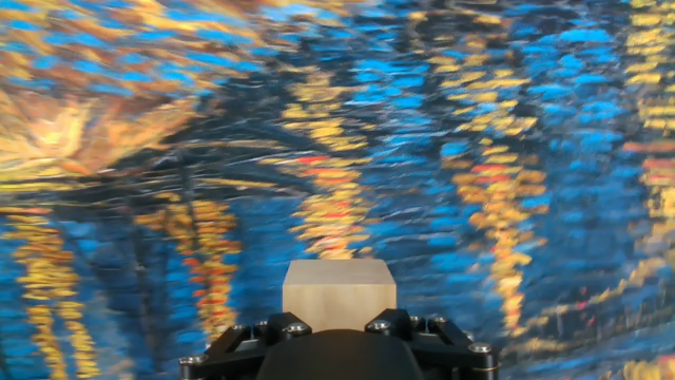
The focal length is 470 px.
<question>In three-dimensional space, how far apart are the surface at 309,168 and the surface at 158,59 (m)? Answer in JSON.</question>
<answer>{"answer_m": 0.149}</answer>
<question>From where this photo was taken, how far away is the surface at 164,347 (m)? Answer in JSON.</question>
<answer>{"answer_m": 0.419}</answer>
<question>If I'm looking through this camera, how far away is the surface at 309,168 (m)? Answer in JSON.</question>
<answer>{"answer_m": 0.397}</answer>
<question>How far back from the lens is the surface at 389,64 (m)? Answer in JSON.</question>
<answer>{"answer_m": 0.383}</answer>
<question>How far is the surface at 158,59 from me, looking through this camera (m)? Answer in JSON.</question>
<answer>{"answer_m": 0.385}</answer>
